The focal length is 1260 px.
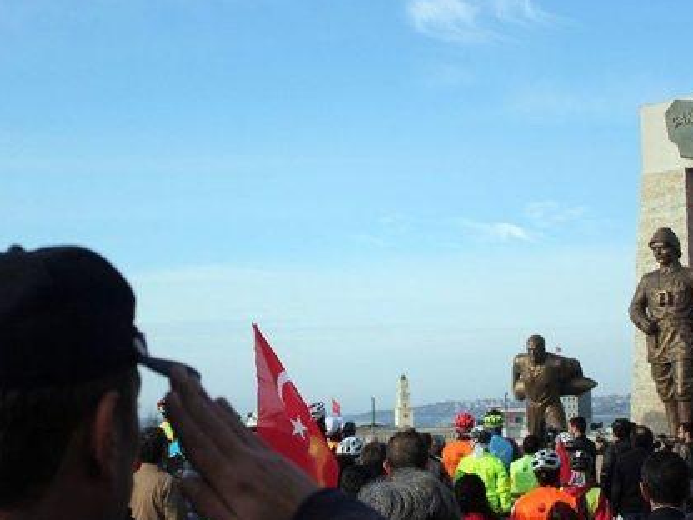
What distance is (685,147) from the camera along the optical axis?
21.4 meters

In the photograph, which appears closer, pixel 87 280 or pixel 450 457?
pixel 87 280

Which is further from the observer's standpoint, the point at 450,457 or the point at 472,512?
the point at 450,457

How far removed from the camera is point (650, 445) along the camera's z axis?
10.5 metres

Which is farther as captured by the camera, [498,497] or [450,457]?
[450,457]

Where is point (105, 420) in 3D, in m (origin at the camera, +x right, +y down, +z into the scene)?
(-0.26, 0.17, 1.35)

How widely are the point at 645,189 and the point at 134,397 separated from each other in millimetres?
21227

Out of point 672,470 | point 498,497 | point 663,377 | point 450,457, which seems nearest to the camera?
point 672,470

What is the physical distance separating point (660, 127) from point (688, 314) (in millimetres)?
7097

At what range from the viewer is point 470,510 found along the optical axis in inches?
239

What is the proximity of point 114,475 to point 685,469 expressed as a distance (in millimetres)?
4938

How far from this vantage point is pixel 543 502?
7347 millimetres

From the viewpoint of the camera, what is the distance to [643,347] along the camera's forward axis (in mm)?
21220

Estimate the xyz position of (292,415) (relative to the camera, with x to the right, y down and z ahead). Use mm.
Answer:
(-275, 790, 6396)

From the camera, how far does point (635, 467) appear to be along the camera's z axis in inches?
389

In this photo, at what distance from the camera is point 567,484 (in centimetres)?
946

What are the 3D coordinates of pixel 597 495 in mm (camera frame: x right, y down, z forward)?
(1657, 1557, 8280)

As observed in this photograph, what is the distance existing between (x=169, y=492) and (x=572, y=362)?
974 cm

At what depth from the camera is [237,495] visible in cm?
131

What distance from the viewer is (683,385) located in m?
15.8

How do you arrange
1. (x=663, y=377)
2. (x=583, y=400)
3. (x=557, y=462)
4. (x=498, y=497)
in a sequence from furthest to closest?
(x=583, y=400) > (x=663, y=377) > (x=498, y=497) > (x=557, y=462)

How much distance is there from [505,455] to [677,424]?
6371 millimetres

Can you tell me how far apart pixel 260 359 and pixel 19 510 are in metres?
5.52
